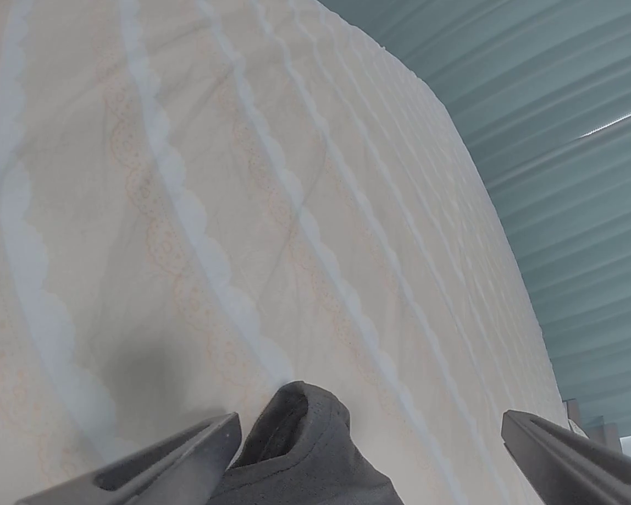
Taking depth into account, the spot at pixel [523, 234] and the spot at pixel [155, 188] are 140.0 centimetres apart.
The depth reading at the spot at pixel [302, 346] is 15.1 centimetres.
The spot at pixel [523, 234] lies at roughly 109.1 centimetres from the camera.
